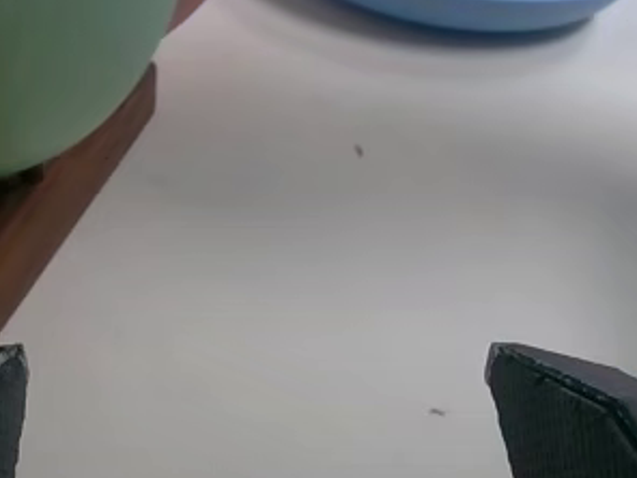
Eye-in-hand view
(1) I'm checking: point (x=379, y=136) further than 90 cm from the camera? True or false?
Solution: False.
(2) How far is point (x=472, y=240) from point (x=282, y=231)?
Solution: From point (x=472, y=240) to point (x=282, y=231) it is 6.5 cm.
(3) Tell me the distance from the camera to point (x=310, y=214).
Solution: Seen from the camera, point (x=310, y=214) lies at a depth of 29.9 cm.
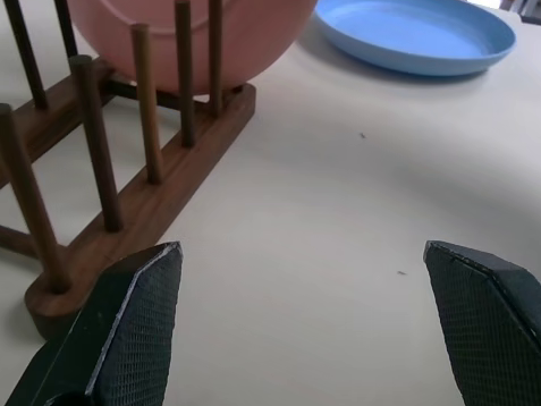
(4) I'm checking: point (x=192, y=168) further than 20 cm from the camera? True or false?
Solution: True.
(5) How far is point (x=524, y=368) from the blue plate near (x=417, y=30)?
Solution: From point (x=524, y=368) to the blue plate near (x=417, y=30) it is 49.7 cm.
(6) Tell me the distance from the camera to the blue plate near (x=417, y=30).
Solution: Seen from the camera, the blue plate near (x=417, y=30) lies at a depth of 49.7 cm.
